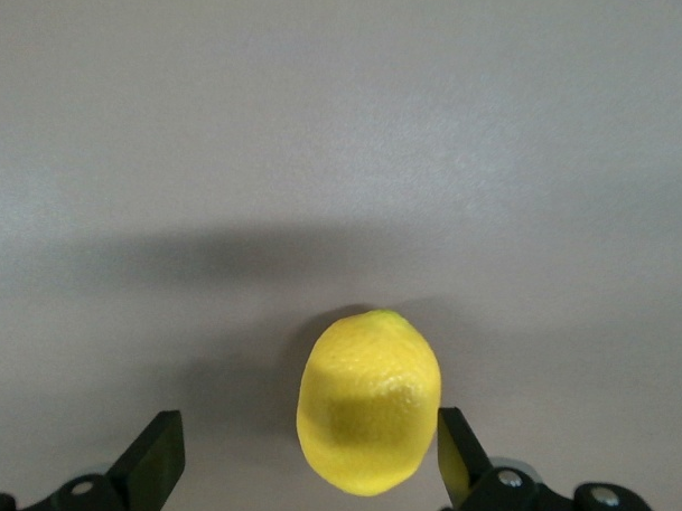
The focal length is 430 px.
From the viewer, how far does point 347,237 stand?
0.221 m

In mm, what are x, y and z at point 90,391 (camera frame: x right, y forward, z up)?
(-136, 232, -74)

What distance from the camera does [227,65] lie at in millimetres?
212

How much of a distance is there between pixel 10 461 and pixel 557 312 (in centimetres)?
30.8

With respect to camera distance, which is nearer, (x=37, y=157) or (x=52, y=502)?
(x=52, y=502)

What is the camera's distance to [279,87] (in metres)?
0.213

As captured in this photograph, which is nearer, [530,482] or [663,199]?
[530,482]

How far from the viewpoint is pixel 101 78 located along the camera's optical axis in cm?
21.4

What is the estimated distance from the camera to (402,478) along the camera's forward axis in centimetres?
17.6

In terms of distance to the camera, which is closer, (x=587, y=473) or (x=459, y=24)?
(x=459, y=24)

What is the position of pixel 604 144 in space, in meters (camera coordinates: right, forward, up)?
(0.131, 0.215, 0.055)

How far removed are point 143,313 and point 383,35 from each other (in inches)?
7.35

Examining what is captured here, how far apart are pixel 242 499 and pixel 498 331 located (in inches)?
6.60

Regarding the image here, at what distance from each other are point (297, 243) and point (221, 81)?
8.9 cm

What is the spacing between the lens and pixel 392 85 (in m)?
0.213

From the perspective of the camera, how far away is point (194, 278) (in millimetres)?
224

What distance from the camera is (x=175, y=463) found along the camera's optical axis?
141 millimetres

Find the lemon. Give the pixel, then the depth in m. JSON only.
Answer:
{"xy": [370, 400], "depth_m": 0.167}
